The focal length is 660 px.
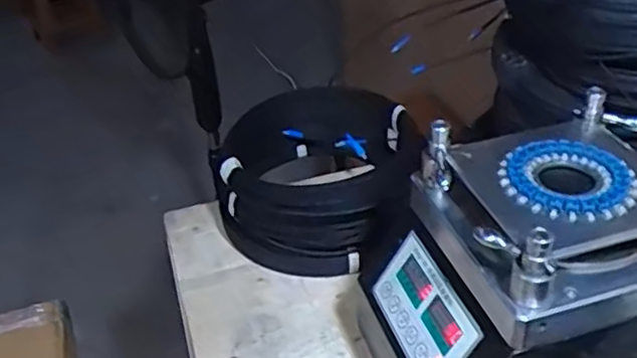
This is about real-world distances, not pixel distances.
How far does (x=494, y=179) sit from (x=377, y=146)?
46.1cm

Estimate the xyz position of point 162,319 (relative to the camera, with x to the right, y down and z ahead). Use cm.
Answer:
(-40.0, 35.9, 167.9)

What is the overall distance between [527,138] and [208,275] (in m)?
0.486

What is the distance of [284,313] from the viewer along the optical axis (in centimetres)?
85.5

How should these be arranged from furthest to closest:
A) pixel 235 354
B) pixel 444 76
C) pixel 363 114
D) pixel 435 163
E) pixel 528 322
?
pixel 444 76 > pixel 363 114 > pixel 235 354 > pixel 435 163 > pixel 528 322

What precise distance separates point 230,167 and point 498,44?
44.3 centimetres

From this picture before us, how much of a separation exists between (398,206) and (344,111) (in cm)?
31.2

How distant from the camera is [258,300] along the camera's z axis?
2.912 feet

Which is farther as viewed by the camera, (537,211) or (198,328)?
(198,328)

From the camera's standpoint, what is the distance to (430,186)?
0.661 meters

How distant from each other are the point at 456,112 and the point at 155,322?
0.934m

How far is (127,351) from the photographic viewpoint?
170.1 cm

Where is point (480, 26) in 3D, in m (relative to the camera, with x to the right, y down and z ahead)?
(0.338, -0.317, 1.366)

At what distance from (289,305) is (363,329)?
108mm

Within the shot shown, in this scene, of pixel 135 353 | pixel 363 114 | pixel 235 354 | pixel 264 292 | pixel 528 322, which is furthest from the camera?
pixel 135 353

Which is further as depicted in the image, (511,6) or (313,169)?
(313,169)

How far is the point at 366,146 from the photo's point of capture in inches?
41.75

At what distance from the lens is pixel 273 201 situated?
853mm

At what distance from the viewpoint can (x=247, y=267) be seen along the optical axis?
0.933 metres

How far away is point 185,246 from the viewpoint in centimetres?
98.9

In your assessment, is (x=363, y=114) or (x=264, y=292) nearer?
(x=264, y=292)

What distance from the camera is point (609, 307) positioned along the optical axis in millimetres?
544

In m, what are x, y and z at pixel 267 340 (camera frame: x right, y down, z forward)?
(-0.063, 0.202, 0.820)
